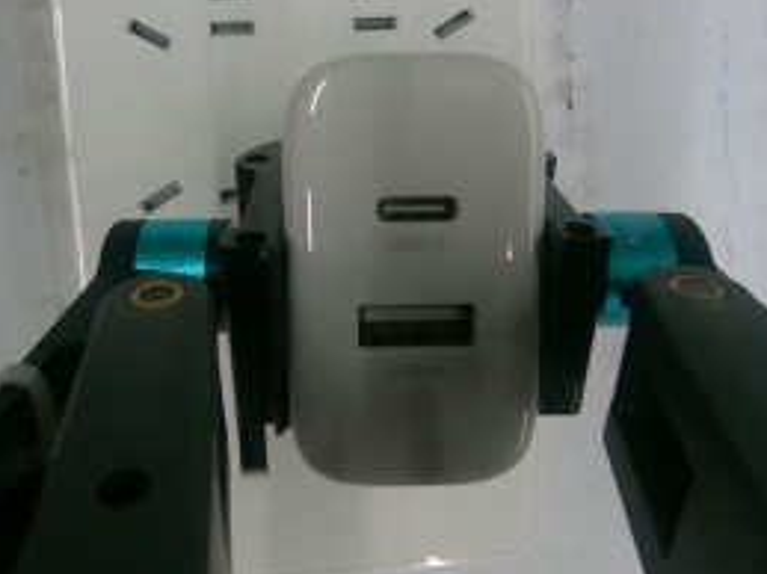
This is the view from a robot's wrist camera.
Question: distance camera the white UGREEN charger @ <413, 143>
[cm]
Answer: I'd say 8.5 centimetres.

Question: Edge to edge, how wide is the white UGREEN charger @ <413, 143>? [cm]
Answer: About 3.3 centimetres across.

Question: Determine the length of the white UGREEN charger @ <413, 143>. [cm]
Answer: 5.9 centimetres end to end.

